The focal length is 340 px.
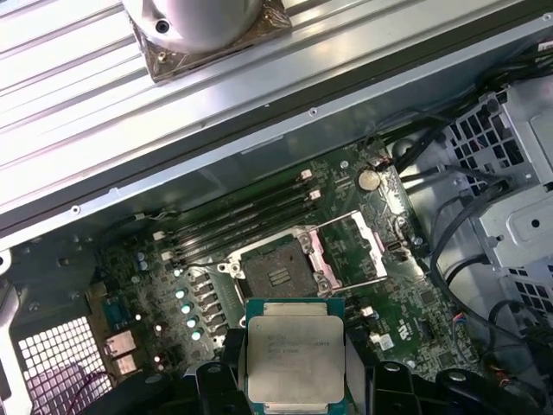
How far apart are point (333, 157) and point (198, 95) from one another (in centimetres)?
16.1

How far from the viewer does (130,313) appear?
324mm

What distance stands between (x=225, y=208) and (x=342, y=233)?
4.48 inches

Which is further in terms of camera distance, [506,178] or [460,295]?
[460,295]

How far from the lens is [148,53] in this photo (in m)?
0.359

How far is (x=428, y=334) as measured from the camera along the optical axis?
317mm

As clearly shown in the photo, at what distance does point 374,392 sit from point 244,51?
35.7 centimetres

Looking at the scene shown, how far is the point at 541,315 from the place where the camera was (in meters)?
0.306

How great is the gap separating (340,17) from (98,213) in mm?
323

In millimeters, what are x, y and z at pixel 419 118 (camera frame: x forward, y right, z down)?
(342, 145, -93)

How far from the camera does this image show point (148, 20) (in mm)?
332

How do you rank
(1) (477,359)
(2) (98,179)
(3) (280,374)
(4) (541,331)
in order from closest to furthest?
1. (3) (280,374)
2. (2) (98,179)
3. (4) (541,331)
4. (1) (477,359)

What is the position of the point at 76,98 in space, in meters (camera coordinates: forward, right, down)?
(0.369, -0.215, -0.123)

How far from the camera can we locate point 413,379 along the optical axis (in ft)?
0.363

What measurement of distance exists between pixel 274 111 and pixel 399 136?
0.206 metres

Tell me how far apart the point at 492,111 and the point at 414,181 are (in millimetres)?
97

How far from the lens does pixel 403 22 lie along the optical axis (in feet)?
1.173

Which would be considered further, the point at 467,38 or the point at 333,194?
the point at 333,194

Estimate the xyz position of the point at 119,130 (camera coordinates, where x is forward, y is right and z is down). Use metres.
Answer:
(0.365, -0.166, -0.086)

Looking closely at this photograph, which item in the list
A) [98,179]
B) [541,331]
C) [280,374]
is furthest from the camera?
[541,331]

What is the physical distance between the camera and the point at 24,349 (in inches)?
8.62

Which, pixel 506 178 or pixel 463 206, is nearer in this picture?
pixel 506 178

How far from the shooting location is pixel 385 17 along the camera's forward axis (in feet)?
1.185
